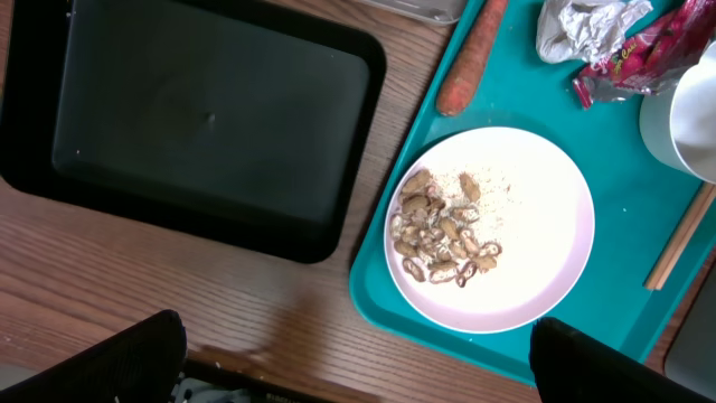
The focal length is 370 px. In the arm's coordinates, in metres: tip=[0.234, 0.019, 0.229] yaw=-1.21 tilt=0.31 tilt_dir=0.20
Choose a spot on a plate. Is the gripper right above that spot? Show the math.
Plate: pixel (535, 206)
Spot straight below the gripper: (344, 201)
Offset right in the image ≈ 0.173 m
Offset up in the image ≈ -0.003 m
Image right, in the arm's axes = (cos(yaw), sin(yaw)) = (cos(-1.21), sin(-1.21)) = (0.353, -0.936)
Image up, in the arm's axes = (-sin(yaw), cos(yaw)) = (0.936, 0.353)
Move = offset right * image right + offset up * image up = 0.173 * (0.353, -0.936) + (-0.003) * (0.936, 0.353) = (0.058, -0.163) m
New position = tip + move = (0.234, 0.019) + (0.058, -0.163) = (0.292, -0.144) m
Length of the move = sqrt(0.058^2 + (-0.163)^2) = 0.173 m
Lined up (within 0.02 m)? 0.173 >= 0.02, so no
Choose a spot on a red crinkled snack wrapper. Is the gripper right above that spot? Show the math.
Red crinkled snack wrapper: pixel (644, 68)
Spot straight below the gripper: (344, 201)
Offset right in the image ≈ 0.241 m
Offset up in the image ≈ 0.113 m
Image right, in the arm's axes = (cos(yaw), sin(yaw)) = (cos(-1.21), sin(-1.21)) = (0.353, -0.936)
Image up, in the arm's axes = (-sin(yaw), cos(yaw)) = (0.936, 0.353)
Move = offset right * image right + offset up * image up = 0.241 * (0.353, -0.936) + 0.113 * (0.936, 0.353) = (0.191, -0.186) m
New position = tip + move = (0.234, 0.019) + (0.191, -0.186) = (0.425, -0.167) m
Length of the move = sqrt(0.191^2 + (-0.186)^2) = 0.267 m
Lined up (within 0.02 m)? 0.267 >= 0.02, so no
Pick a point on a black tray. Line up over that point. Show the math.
Black tray: pixel (190, 104)
Spot straight below the gripper: (344, 201)
Offset right in the image ≈ -0.131 m
Offset up in the image ≈ 0.080 m
Image right, in the arm's axes = (cos(yaw), sin(yaw)) = (cos(-1.21), sin(-1.21)) = (0.353, -0.936)
Image up, in the arm's axes = (-sin(yaw), cos(yaw)) = (0.936, 0.353)
Move = offset right * image right + offset up * image up = -0.131 * (0.353, -0.936) + 0.080 * (0.936, 0.353) = (0.029, 0.151) m
New position = tip + move = (0.234, 0.019) + (0.029, 0.151) = (0.263, 0.170) m
Length of the move = sqrt(0.029^2 + 0.151^2) = 0.154 m
Lined up already (within 0.02 m)? 0.154 >= 0.02, so no
